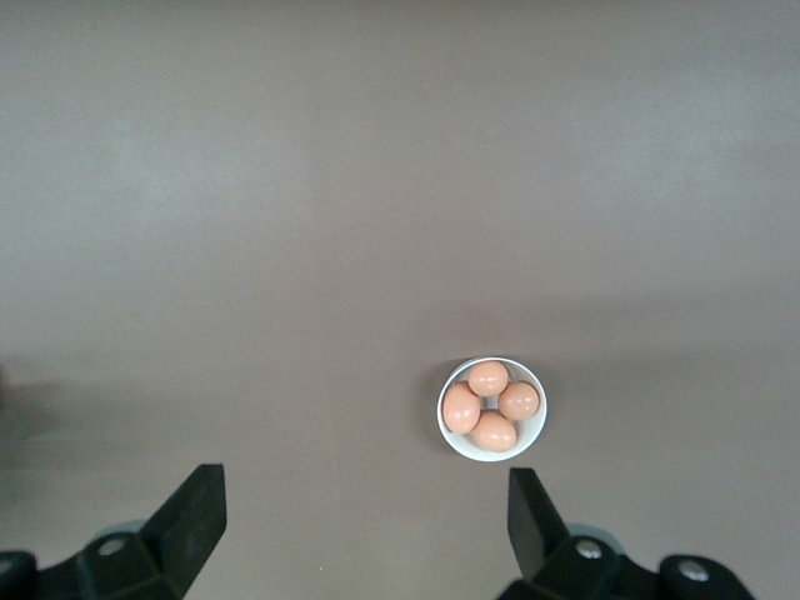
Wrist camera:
Prompt: Measured only along the gripper's pointing direction, how far away from the fingertips is the bowl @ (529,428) (cm)?
Response: 35.1

Prompt: Please find the distance between the egg @ (493,434) and the gripper's fingertips. Give it in cm.
Response: 37.5

Prompt: Lateral offset, tool tip to the bowl (cm)?
Response: 15.2 to the right

